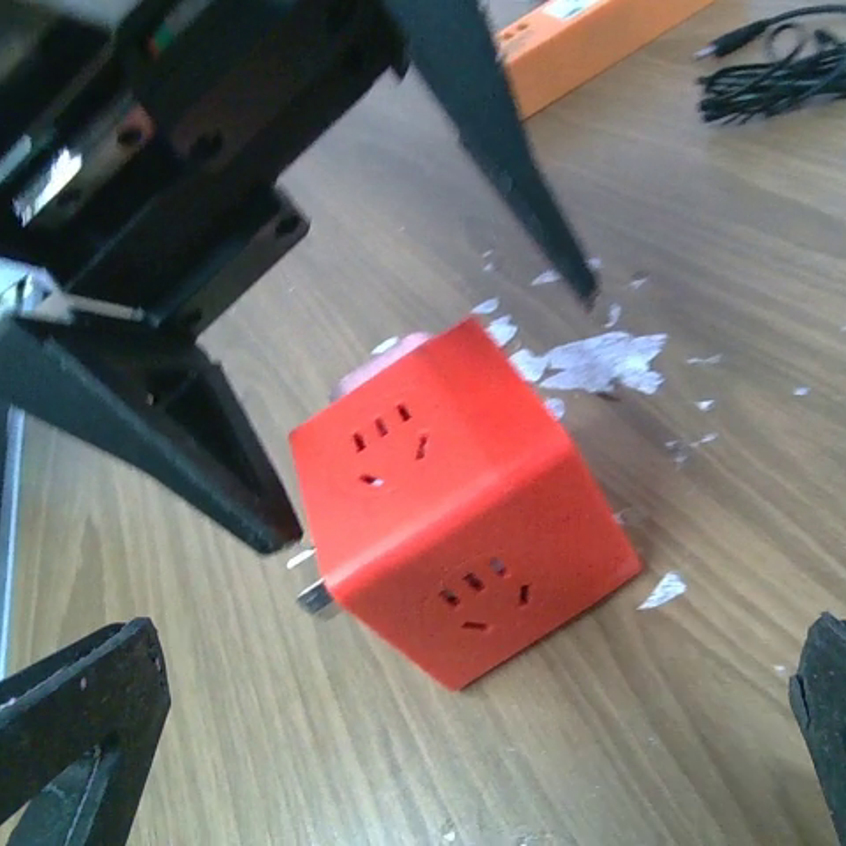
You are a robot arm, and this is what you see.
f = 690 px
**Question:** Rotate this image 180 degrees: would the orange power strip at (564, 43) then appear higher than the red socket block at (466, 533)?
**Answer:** no

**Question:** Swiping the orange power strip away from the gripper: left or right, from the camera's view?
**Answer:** right

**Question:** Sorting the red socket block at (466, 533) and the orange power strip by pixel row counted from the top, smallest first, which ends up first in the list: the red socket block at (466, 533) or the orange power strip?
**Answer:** the orange power strip

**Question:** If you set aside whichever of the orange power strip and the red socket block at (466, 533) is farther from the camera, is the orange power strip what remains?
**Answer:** no

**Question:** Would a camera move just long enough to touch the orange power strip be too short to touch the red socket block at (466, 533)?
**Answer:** no

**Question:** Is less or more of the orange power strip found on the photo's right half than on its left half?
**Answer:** more

